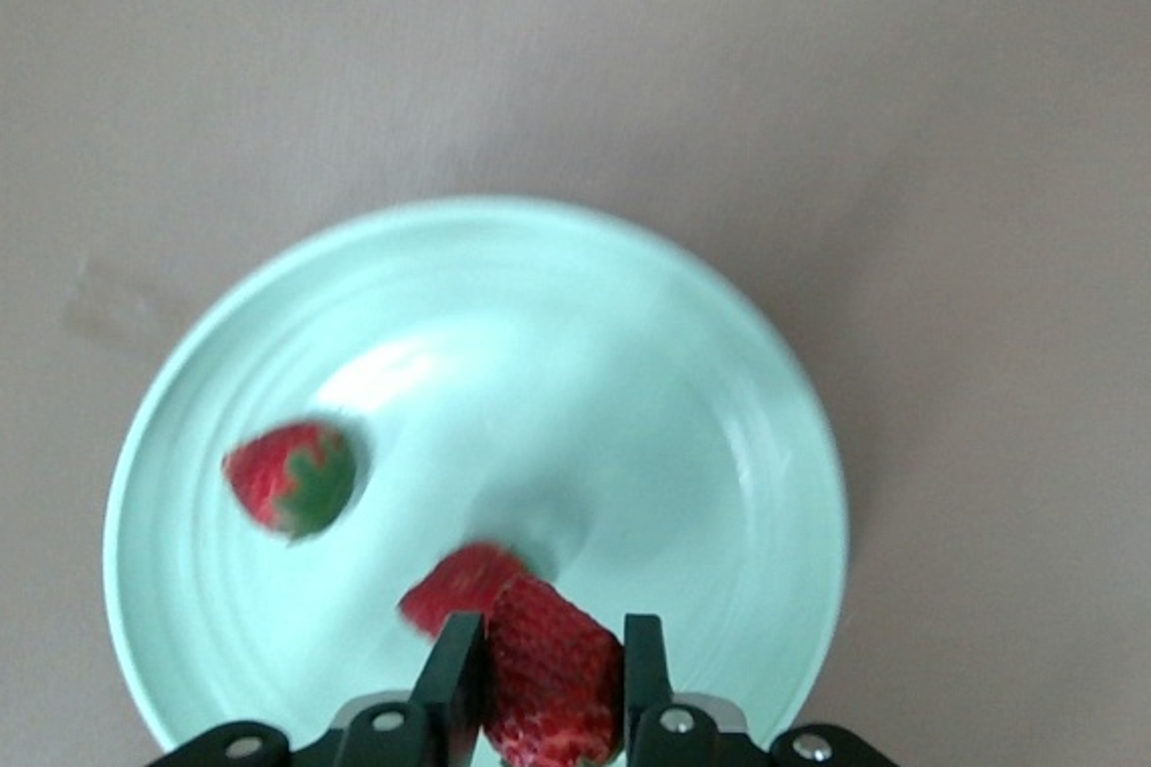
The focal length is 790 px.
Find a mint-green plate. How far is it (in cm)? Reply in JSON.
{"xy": [550, 384], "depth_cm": 21.8}
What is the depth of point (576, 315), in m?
0.214
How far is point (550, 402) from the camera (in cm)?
21.9
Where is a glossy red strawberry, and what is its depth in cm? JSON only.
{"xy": [469, 576], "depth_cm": 20.5}
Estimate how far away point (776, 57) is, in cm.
21.8
